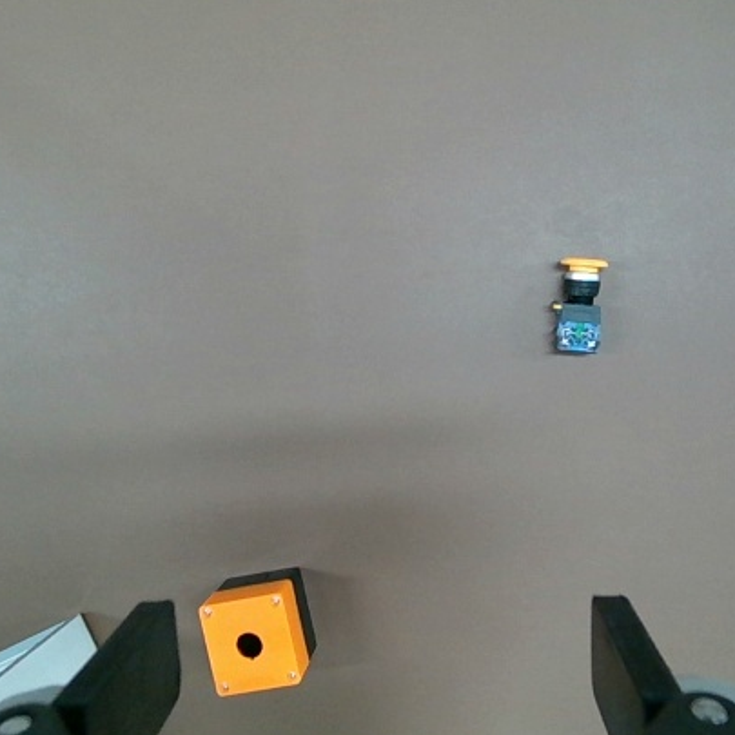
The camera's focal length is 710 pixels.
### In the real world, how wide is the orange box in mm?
About 87 mm

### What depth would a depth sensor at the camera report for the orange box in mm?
About 567 mm

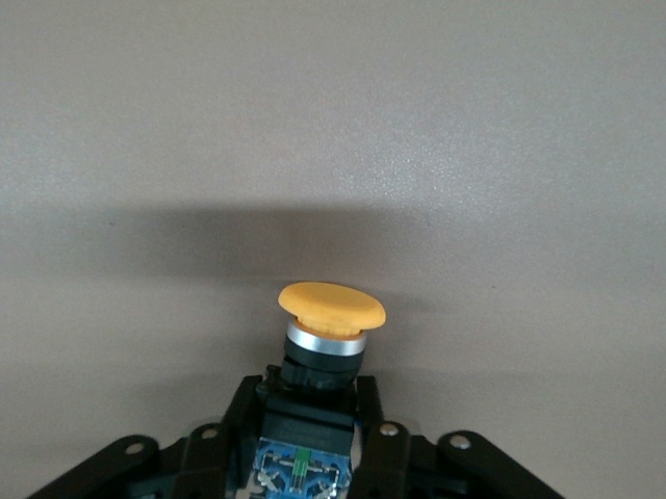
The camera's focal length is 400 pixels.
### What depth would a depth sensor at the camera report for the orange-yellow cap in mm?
About 139 mm

